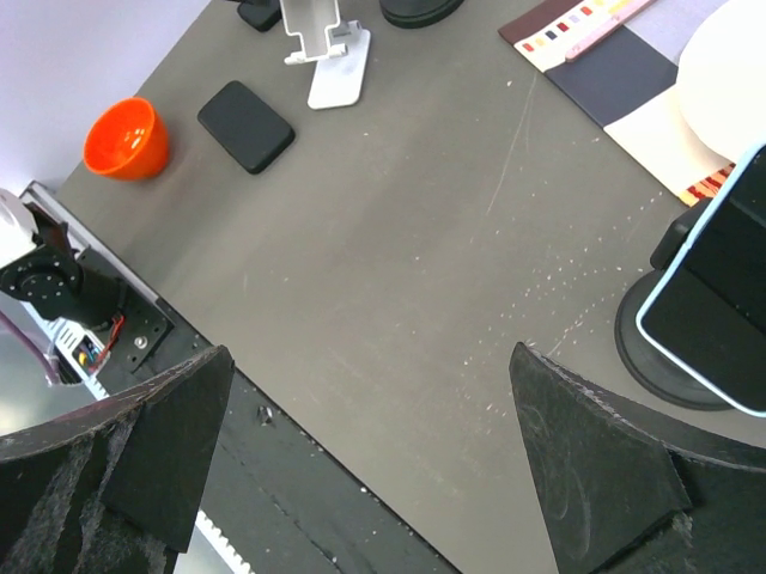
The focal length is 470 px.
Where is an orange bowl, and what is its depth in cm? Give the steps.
Position in the image: (126, 142)
Opposite edges: (86, 138), (168, 138)
Span in the image = 168 - 86 = 82 px
Real span: about 10.7 cm
Distance = focal length * real span / span in the image = 470 * 10.7 / 82 = 61.3 cm
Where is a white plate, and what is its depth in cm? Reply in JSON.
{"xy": [722, 66], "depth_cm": 38.4}
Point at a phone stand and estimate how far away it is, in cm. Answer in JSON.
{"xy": [317, 26], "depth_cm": 49.7}
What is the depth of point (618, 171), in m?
0.414
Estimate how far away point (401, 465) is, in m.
0.392
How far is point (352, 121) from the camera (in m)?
0.537
